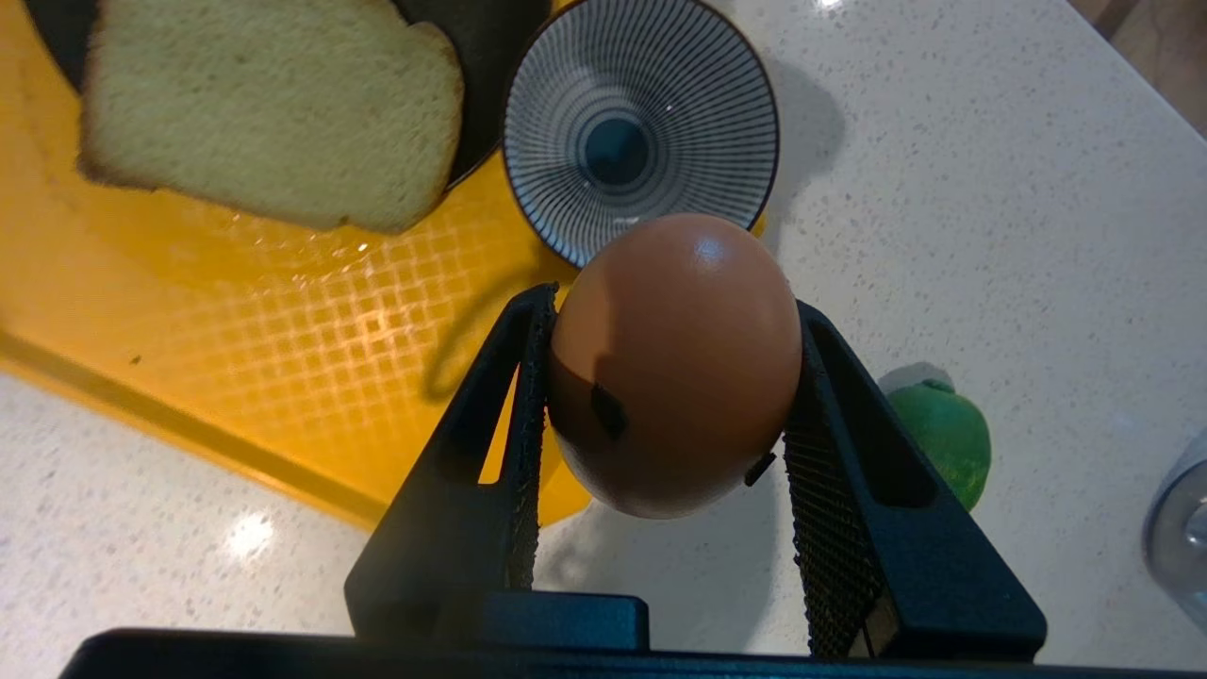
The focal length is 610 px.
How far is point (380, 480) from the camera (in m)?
0.320
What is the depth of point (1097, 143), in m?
0.352
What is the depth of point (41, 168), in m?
0.260
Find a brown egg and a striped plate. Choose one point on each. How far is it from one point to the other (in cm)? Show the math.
Brown egg: pixel (676, 331), depth ~ 9.1 cm
Striped plate: pixel (638, 121), depth ~ 29.0 cm
Gap in the image plane ~ 10.4 cm
Depth gap = 29.0 - 9.1 = 19.9 cm
Straight-line distance = sqrt(gap in the image plane**2 + depth gap**2) = sqrt(10.4**2 + 19.9**2) = 22.5 cm
